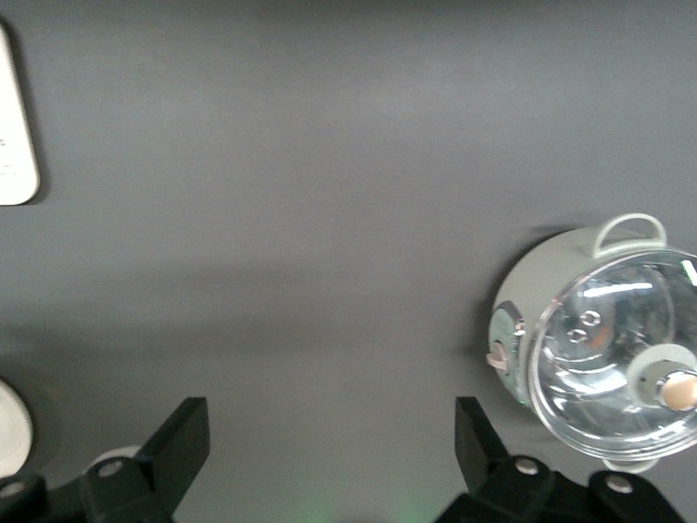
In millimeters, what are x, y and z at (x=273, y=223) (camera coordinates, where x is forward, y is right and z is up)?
(536, -98, 50)

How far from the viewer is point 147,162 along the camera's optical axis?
51.8 cm

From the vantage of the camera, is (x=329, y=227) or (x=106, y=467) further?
(x=329, y=227)

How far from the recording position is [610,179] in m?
0.52

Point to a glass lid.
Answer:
[594, 353]

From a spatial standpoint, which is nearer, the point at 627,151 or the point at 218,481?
the point at 627,151

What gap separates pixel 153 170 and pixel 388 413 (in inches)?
17.93

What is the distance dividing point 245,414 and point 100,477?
0.54 metres

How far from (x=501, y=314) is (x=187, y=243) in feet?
1.32

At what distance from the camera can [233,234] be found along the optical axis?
0.54 meters

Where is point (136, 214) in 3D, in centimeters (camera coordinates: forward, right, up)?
(53.4, -27.3, 6.3)

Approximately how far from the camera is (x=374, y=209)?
1.742ft

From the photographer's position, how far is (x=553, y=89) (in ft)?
1.62

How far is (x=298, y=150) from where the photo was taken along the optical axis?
1.684 ft

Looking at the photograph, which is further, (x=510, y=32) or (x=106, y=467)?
(x=510, y=32)

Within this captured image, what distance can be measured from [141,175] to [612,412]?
647mm

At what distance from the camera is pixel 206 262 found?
0.55 metres

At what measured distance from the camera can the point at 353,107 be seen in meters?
0.50
